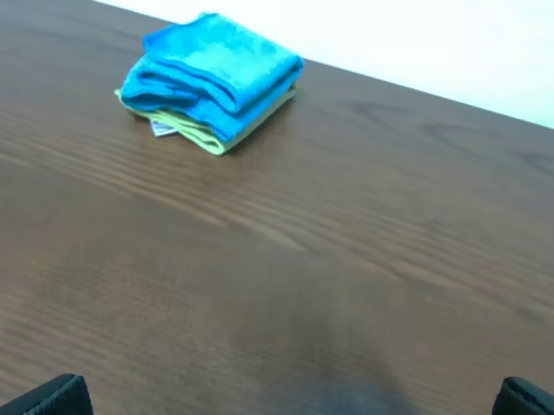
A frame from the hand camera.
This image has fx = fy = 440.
For a 25 cm opening, is the blue cloth at (211, 73) narrow enough? Format: JSON
Answer: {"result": true}
Compute the norm of the vector from the blue cloth at (211, 73) to the thin yellow-green cloth at (193, 130). Measure in centimeters. Format: JSON
Answer: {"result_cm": 5.3}
